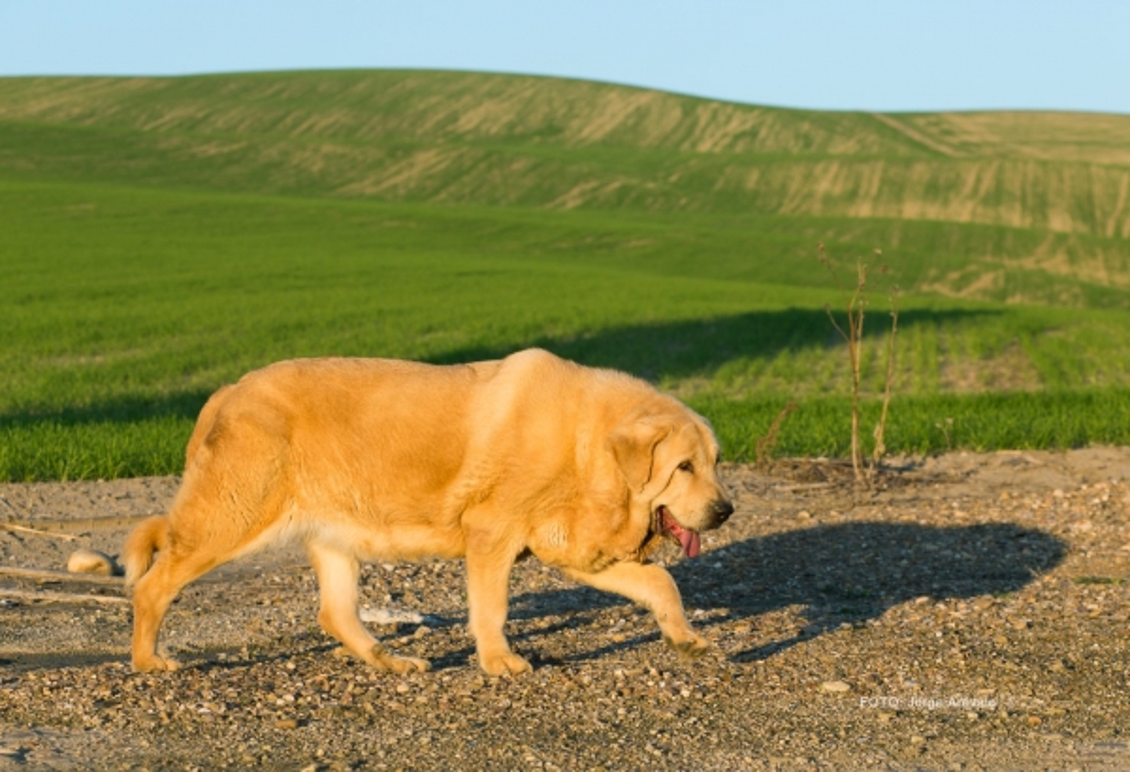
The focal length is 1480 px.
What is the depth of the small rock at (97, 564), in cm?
1030.5
